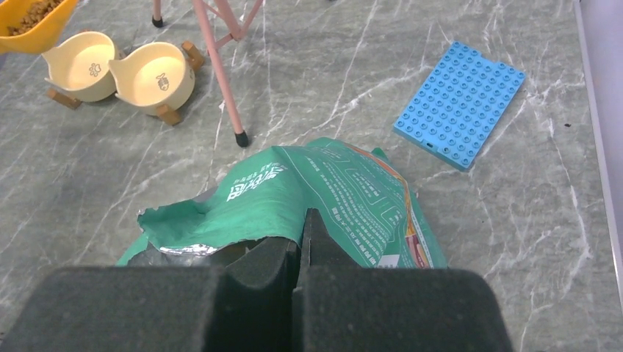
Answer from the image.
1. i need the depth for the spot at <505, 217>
18.1 inches
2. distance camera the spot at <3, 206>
22.1 inches
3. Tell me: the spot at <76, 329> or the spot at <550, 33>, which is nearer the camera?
The spot at <76, 329>
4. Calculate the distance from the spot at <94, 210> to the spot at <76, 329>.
24.5 inches
